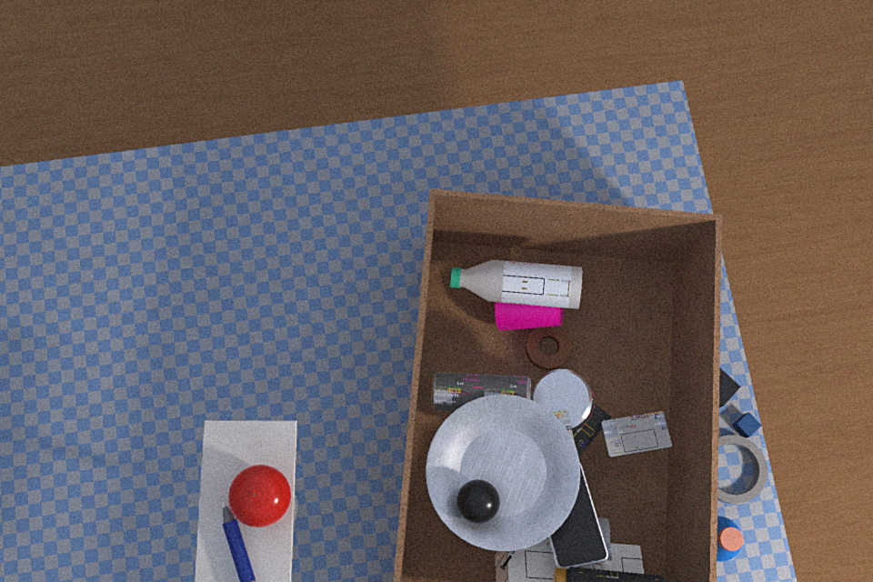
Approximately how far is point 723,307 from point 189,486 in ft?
2.828

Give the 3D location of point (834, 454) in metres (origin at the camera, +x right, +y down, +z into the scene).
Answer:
(0.881, 0.361, 2.107)

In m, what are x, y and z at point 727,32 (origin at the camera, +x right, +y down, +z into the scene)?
(0.720, -0.639, 2.350)

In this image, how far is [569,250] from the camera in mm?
1492

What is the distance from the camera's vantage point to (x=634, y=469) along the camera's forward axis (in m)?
1.428

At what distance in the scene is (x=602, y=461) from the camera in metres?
1.430

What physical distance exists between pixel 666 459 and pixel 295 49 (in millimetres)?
1398

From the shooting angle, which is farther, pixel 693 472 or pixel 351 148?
pixel 351 148

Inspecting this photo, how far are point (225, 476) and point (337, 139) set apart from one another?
1.964ft

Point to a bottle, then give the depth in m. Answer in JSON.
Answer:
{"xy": [522, 283], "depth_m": 1.354}

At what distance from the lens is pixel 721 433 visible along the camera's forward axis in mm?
1447

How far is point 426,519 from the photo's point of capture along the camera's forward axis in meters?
1.404

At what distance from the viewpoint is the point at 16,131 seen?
7.364 feet

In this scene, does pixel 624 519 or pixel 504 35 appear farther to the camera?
pixel 504 35

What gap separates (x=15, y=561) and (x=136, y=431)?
247mm

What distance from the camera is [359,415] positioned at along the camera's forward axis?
144.1 centimetres

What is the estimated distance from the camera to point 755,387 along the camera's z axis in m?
2.138

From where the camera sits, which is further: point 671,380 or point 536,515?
point 671,380
